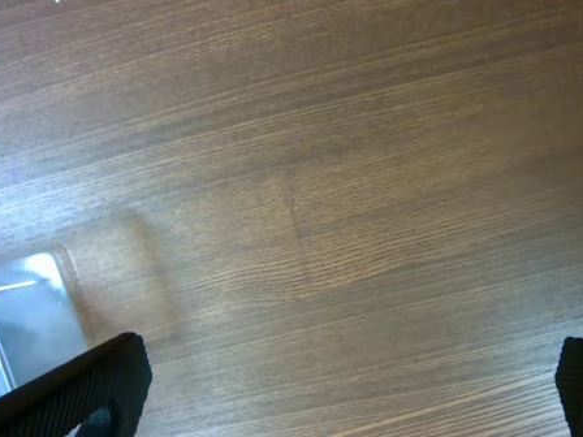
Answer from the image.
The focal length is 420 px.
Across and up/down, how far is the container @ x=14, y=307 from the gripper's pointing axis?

11 inches left; 6 inches down.

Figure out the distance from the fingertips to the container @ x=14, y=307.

15 inches.

